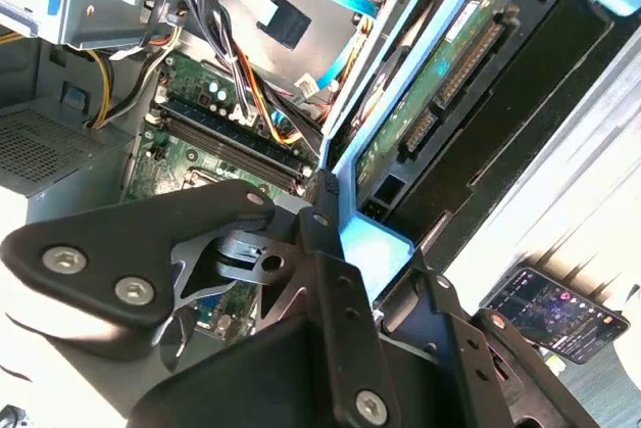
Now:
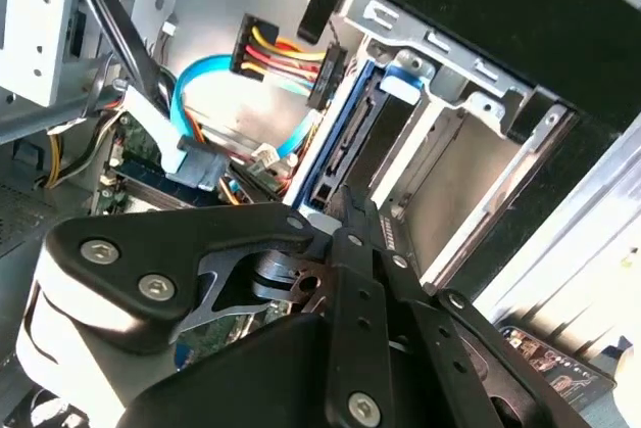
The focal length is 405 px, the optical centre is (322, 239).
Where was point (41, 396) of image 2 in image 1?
hidden
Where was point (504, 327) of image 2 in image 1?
[520, 269]
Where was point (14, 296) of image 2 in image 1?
hidden
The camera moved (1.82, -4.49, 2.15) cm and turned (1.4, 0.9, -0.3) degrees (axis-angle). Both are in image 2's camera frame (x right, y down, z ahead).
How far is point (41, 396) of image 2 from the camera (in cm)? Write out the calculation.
Same point in image 1: hidden, so can't triangulate
Depth by eye ≈ 31.8 cm
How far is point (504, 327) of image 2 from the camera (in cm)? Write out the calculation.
Same point in image 1: (520, 269)
Lens distortion: small
Without the rotation = (520, 269) rotated by (-1.4, -0.9, 0.3) degrees = (512, 280)
Disparity in y = 280 - 327 = -47 px
Pixels from centre = 280 - 239 = 41 px
Depth = (focal length * move down - pixels from centre * move ahead) / disparity = (405 * (-4.49) - 41 * 2.15) / (-47) = (-1818.45 - 88.15) / (-47) = -1906.6 / (-47) = 40.6 cm
